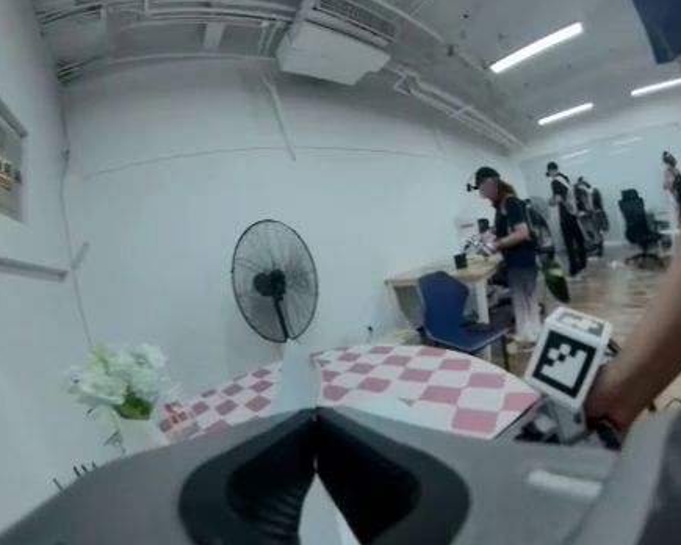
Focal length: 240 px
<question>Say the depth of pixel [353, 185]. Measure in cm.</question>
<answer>221.4 centimeters</answer>
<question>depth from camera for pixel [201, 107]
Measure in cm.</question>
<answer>148.3 centimeters</answer>
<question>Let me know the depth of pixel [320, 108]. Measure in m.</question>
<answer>2.108 meters</answer>
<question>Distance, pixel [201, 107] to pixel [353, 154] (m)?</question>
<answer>1.431 meters</answer>
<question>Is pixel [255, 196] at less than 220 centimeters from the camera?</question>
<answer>Yes</answer>
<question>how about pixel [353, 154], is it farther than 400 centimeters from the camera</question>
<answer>No</answer>
